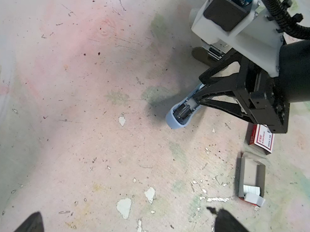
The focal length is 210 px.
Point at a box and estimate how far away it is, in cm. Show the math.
Position in the image: (261, 141)
Edge pixels: (250, 136), (273, 140)
Apparent size = √((273 - 250)² + (140 - 136)²) = 23 px
Physical size ≈ 3.5 cm
Distance = focal length × physical size / apparent size = 210 × 3.5 / 23 = 32.0 cm
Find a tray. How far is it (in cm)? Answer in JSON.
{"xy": [252, 179], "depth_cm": 29.9}
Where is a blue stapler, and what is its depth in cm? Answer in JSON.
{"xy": [178, 118], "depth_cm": 27.7}
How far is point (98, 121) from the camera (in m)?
0.281
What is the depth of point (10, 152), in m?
0.248
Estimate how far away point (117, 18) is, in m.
0.341
